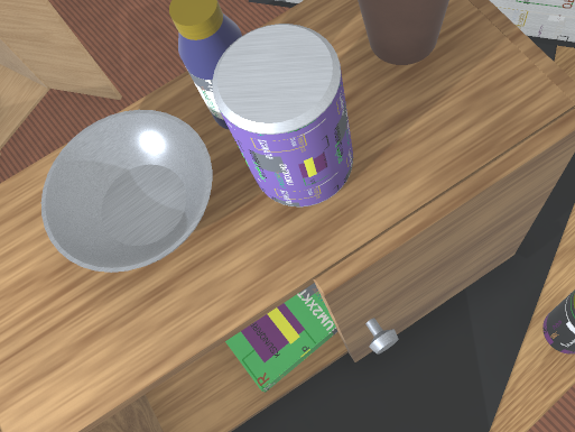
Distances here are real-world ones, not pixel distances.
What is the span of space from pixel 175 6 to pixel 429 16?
16.7cm

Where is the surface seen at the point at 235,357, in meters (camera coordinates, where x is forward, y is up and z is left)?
(0.690, -0.168, 0.061)

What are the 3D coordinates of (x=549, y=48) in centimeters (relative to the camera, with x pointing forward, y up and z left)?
(77.6, 22.6, -35.5)

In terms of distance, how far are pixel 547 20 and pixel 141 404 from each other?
638 mm

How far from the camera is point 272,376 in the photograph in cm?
65.2

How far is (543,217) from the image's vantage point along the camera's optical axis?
0.700m

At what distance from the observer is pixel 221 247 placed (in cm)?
41.4

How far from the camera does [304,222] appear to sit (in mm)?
410

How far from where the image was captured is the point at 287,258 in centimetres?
40.2

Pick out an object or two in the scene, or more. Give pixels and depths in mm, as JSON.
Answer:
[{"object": "bowl", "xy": [127, 191], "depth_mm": 440}]

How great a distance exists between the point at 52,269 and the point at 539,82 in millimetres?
381

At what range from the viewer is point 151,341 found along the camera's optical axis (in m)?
0.397

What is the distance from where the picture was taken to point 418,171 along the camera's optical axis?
41.0cm

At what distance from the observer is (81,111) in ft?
6.073

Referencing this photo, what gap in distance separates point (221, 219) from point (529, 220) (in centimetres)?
32.5

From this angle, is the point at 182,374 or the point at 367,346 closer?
the point at 367,346
